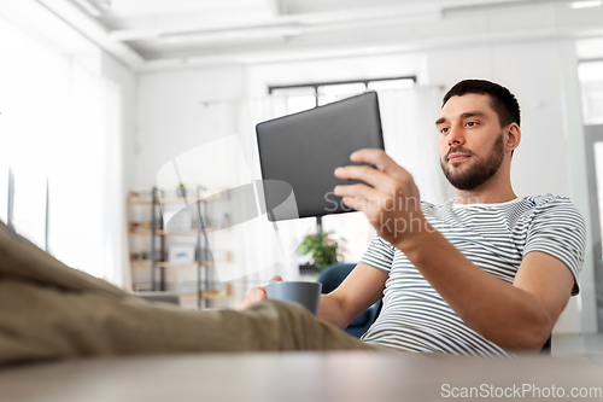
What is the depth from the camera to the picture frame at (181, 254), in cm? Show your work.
Edge pixels: (168, 253), (195, 253)
True size across the line of sight ≈ 30.4 cm
Size in the image = 195 - 168 = 27 px
Focal length ≈ 440 px
Distance from the camera = focal length · true size / size in the image = 440 · 30.4 / 27 = 495.4 cm
